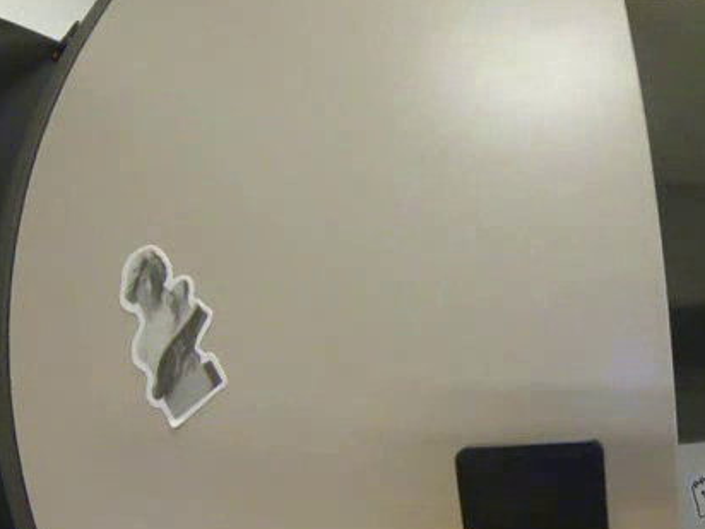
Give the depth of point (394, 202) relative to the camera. 15.0 centimeters.
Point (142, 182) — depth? 19.0 centimeters.
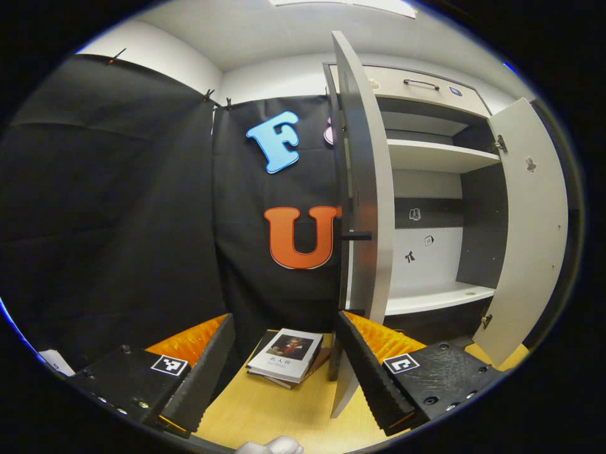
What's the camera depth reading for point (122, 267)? 42.5 centimeters.
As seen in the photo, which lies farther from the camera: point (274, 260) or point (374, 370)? Point (274, 260).
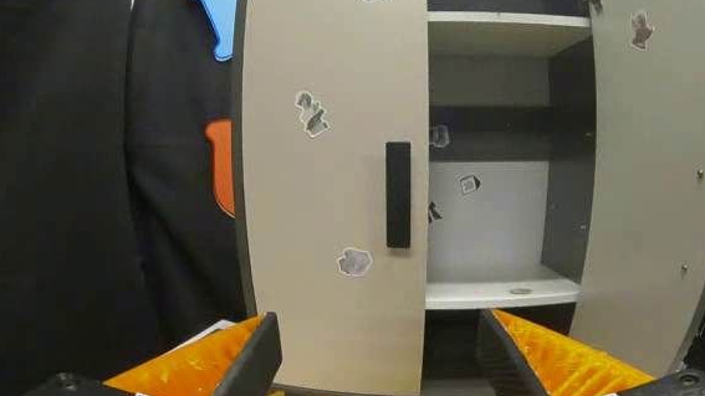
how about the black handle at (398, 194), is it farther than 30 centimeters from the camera Yes.
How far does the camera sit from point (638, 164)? 34.1 centimeters.
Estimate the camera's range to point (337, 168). 49.5 centimeters.
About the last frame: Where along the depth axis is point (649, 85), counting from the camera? 29.8 centimeters.
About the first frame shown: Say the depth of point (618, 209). 12.8 centimeters.
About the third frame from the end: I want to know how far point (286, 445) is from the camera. 14.5 centimeters.
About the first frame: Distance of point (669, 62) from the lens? 22.5 centimeters.
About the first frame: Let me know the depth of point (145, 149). 19.4 centimeters.
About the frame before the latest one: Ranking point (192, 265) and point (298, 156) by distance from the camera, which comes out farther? Point (298, 156).
